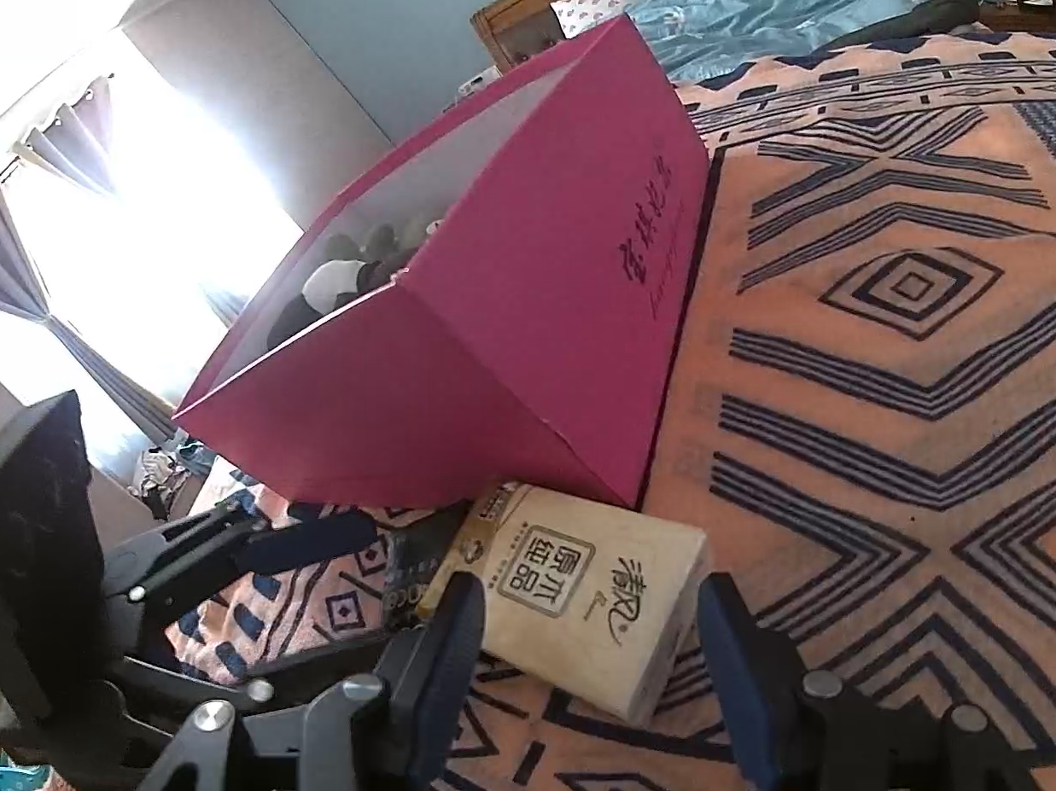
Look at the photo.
The span of the tissue pack from edge to edge is 4.9 centimeters.
The tissue pack is at a depth of 12.8 centimeters.
